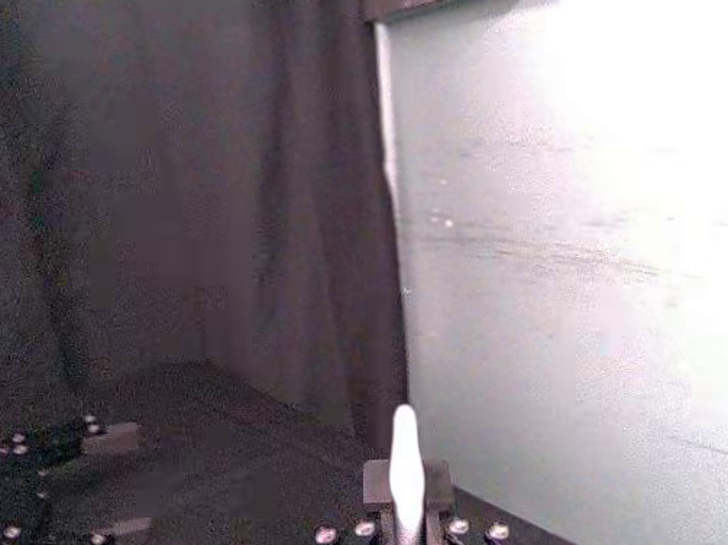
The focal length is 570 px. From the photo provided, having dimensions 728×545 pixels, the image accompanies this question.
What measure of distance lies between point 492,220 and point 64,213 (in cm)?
56.8

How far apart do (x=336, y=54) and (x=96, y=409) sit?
0.58 metres

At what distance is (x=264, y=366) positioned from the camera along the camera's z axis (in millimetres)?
903

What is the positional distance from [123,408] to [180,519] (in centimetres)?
27.3

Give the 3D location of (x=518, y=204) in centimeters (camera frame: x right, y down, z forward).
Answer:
(20.3, -8.9, 74.4)

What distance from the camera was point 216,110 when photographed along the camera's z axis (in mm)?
796

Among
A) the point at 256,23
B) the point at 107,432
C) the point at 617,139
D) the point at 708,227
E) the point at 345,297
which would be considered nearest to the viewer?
the point at 107,432

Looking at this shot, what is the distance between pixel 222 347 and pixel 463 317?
37.2 centimetres

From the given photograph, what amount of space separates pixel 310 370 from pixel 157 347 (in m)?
0.24

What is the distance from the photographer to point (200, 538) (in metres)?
0.46

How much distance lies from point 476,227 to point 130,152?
0.48 m

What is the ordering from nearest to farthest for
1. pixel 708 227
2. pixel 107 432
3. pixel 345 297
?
pixel 107 432, pixel 708 227, pixel 345 297

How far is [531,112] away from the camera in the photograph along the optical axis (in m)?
0.70

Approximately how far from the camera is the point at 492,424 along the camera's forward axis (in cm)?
85.0

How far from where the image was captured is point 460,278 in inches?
33.08

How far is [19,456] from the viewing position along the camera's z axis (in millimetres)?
346

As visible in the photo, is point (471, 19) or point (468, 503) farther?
point (471, 19)

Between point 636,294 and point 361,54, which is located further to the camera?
point 361,54

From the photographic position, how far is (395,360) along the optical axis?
2.988ft

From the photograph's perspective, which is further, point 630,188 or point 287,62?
point 287,62

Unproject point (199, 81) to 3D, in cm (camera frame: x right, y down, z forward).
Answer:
(-22.6, -26.2, 77.7)

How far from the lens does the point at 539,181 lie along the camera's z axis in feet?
2.35

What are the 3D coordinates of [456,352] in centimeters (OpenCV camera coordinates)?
(14.2, 12.2, 87.4)
